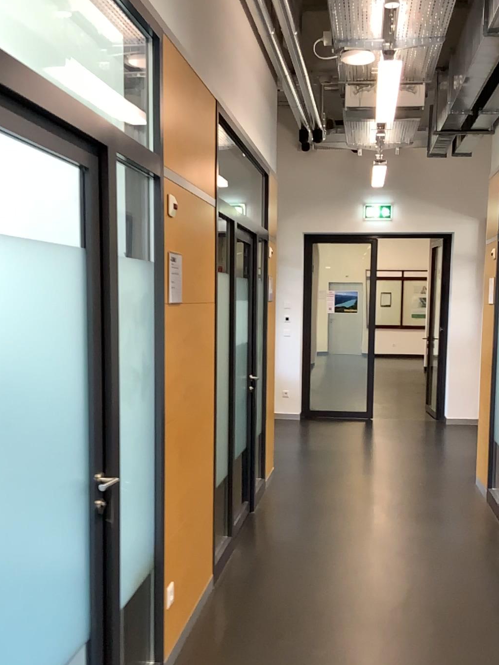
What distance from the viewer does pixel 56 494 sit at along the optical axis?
2232mm

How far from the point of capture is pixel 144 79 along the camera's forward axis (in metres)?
2.99

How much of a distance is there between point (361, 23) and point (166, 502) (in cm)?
307

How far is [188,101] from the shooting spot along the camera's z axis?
3.65m

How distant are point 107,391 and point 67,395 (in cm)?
30

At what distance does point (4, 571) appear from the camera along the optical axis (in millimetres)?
1892

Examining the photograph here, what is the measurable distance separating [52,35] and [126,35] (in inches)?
31.2

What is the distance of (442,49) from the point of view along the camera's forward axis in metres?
4.93

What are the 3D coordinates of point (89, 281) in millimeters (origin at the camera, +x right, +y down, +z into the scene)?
(-496, -158, 2457)

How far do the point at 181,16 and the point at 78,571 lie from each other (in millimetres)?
2391

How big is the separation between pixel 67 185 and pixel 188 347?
894mm

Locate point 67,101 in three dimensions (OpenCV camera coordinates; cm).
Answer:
(-46, -59, 203)

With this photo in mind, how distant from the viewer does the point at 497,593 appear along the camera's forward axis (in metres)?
4.08

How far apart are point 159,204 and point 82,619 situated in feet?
5.15

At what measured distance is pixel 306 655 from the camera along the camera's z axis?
3.38m

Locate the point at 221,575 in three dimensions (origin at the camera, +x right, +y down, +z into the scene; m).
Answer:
(-0.16, 1.38, 4.36)

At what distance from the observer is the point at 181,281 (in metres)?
3.56

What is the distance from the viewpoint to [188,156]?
3641 mm
